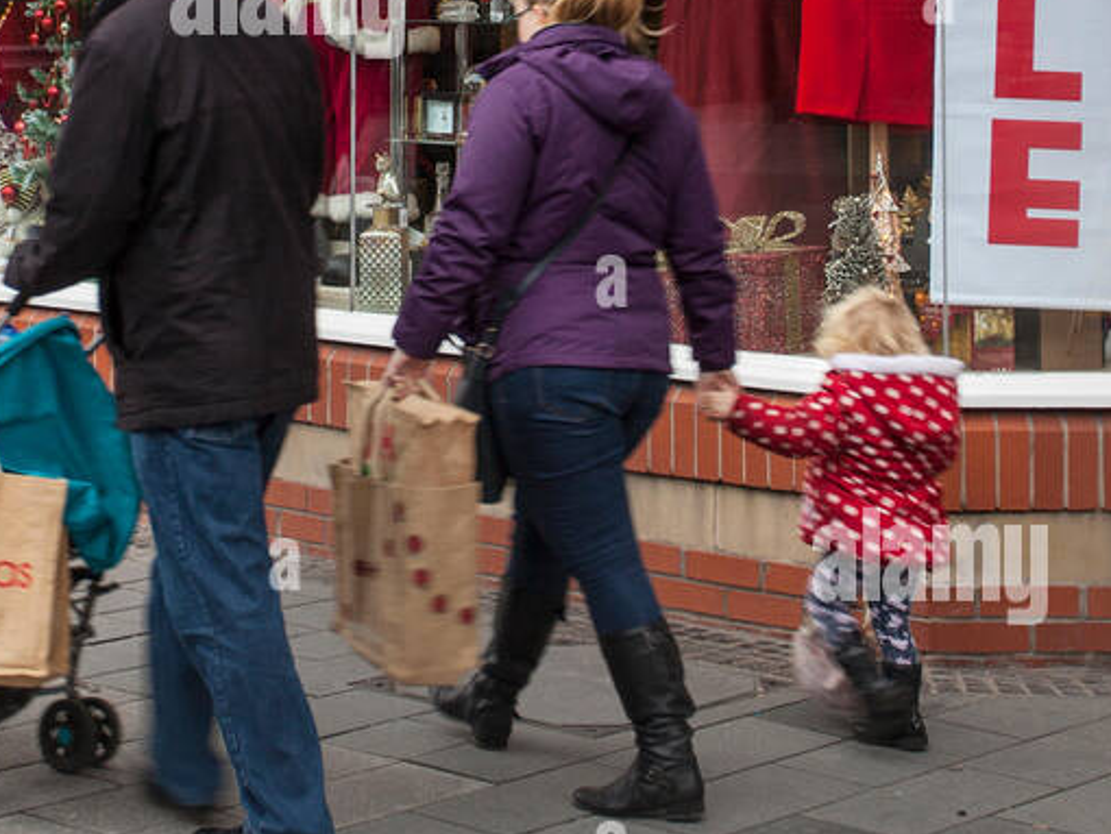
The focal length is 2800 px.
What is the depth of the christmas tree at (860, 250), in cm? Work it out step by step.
Opposite edges: (845, 194), (855, 290)
Actual size ≈ 27.4 cm
Apparent size = √((855 - 845)² + (290 - 194)²) = 97 px
Distance from the camera = focal length · actual size / apparent size = 2800 · 27.4 / 97 = 790.9 cm
